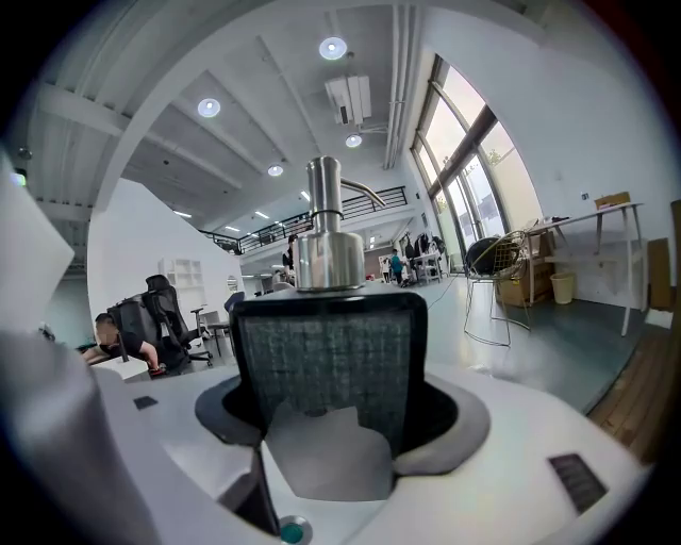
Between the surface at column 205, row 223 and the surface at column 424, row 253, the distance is 974.0 centimetres.
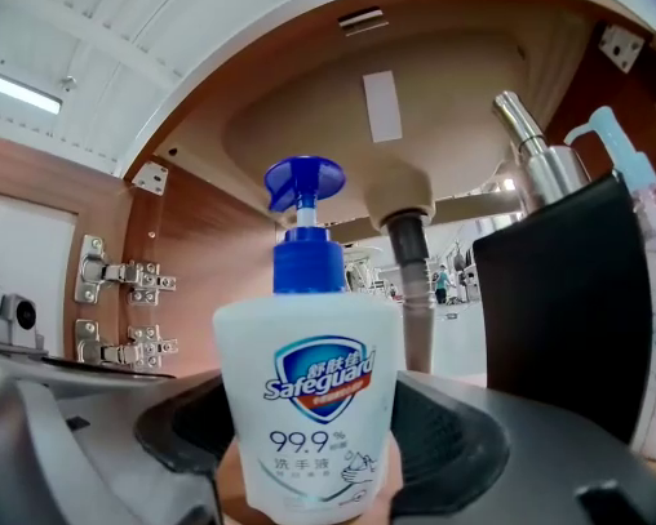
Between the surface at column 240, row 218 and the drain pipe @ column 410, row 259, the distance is 29.8 centimetres.
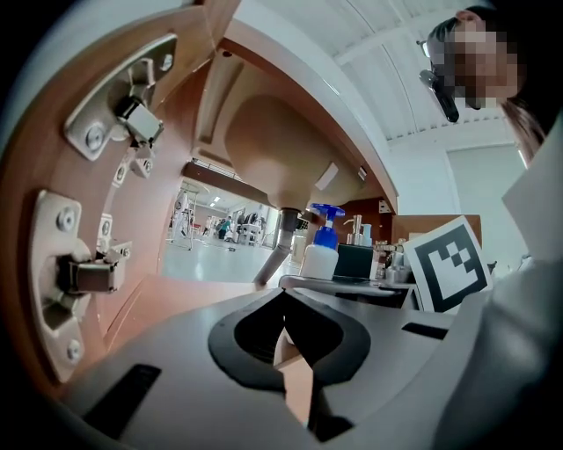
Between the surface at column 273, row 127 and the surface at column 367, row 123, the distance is 246.3 centimetres.
